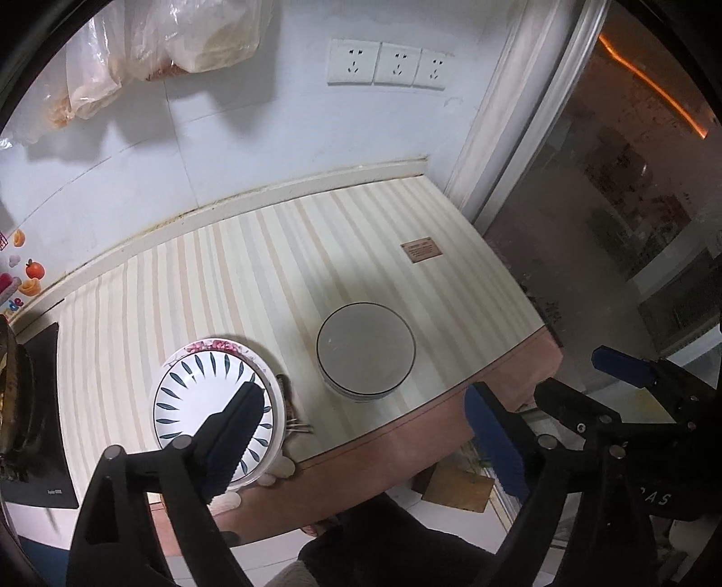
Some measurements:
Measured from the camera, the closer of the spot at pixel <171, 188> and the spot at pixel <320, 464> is the spot at pixel <320, 464>.
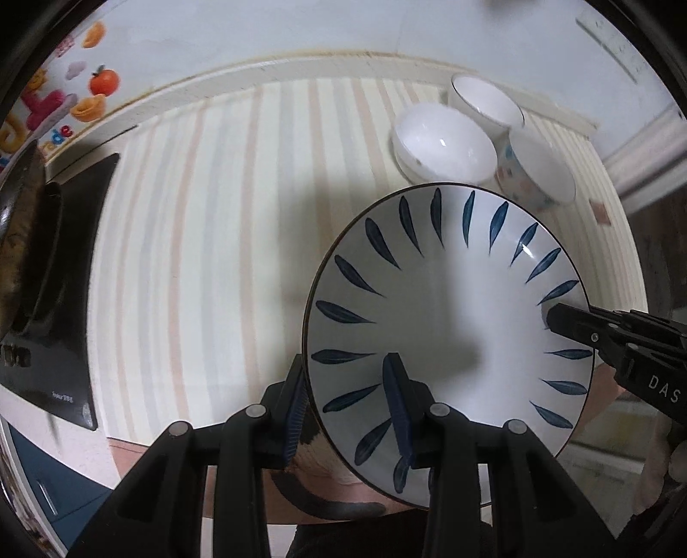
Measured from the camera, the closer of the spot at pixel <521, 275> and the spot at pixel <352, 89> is the spot at pixel <521, 275>.
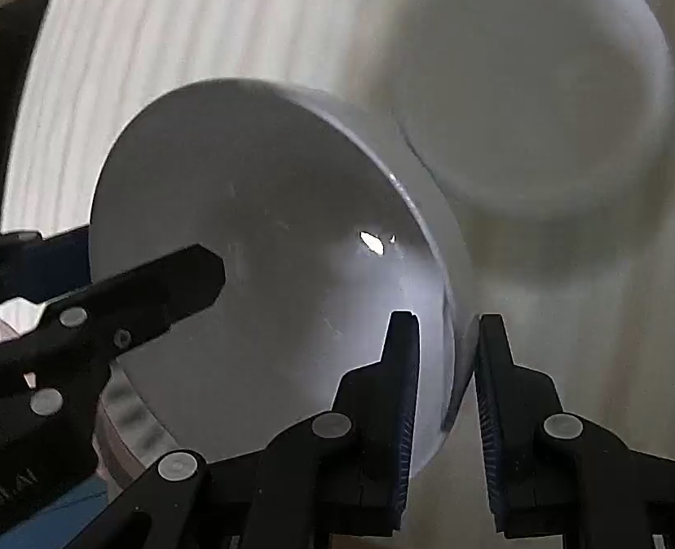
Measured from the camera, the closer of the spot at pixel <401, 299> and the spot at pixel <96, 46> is the spot at pixel <401, 299>.
